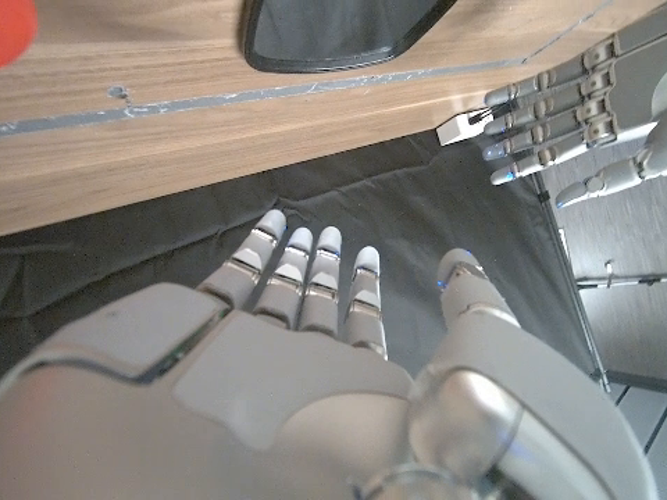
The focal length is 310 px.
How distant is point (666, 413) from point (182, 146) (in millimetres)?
2565

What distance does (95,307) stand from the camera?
47.3 centimetres

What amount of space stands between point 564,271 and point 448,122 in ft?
1.96

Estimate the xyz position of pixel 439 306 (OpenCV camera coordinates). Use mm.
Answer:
(259, 127, 734)

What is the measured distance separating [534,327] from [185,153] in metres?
0.95

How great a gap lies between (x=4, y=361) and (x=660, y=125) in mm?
772

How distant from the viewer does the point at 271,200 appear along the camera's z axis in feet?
1.95

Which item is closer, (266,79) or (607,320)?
(266,79)

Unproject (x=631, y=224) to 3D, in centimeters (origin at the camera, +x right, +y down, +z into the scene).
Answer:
(150.1, -11.8, 149.6)

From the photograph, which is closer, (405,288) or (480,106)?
(405,288)

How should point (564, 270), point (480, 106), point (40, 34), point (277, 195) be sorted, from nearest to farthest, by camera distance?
point (40, 34) < point (277, 195) < point (480, 106) < point (564, 270)

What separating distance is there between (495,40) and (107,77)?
1.466ft

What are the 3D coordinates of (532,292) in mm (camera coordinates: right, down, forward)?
(584, 115, 875)

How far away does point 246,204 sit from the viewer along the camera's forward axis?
57.4 cm

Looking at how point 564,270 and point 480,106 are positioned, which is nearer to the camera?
point 480,106

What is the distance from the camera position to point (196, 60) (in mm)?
243

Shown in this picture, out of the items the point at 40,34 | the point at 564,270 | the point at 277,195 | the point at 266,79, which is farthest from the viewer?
the point at 564,270

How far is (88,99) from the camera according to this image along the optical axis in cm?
24.1

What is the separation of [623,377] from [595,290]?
0.59 metres

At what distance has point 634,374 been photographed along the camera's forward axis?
1782 millimetres

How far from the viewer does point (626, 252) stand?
155.6 centimetres

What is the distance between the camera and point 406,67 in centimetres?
39.0

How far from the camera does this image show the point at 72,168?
330 millimetres
